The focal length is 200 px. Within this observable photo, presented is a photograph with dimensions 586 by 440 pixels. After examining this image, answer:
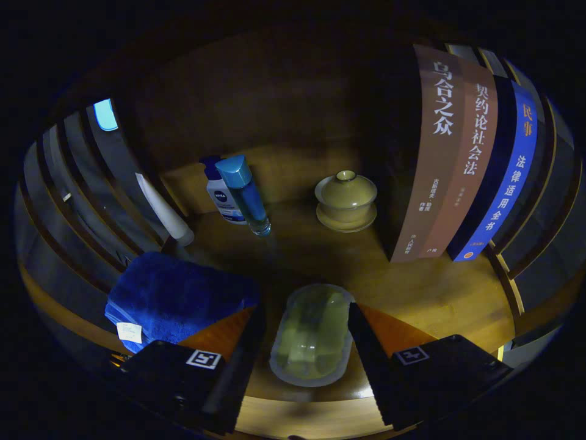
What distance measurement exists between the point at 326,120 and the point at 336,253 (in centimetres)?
20.9

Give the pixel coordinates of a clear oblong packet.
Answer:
(311, 336)

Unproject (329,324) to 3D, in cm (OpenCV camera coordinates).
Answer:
(3.1, 10.5, 15.2)

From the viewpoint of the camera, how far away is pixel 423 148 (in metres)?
0.109

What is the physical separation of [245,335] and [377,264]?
0.599 feet

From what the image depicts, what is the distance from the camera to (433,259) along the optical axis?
20.5 cm

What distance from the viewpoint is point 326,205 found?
0.247 m

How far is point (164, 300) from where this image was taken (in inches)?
6.50

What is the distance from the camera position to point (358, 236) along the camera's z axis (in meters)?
0.263

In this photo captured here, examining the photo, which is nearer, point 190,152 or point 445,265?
point 445,265

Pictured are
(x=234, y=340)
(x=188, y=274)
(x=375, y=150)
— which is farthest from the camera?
(x=375, y=150)

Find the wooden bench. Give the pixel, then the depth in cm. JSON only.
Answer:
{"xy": [430, 287], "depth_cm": 17.9}

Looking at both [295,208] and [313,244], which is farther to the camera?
[295,208]

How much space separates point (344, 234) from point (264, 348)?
0.195m

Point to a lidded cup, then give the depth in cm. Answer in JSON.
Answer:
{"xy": [345, 201], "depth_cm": 23.3}

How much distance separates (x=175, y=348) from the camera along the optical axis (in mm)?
63

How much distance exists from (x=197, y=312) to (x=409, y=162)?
0.244m

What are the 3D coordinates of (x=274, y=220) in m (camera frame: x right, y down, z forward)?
(-0.030, 0.002, 0.322)

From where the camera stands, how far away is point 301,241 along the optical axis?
277 mm

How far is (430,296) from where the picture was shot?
0.171 metres

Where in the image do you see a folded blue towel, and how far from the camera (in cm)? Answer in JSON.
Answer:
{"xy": [179, 299], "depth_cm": 16.7}
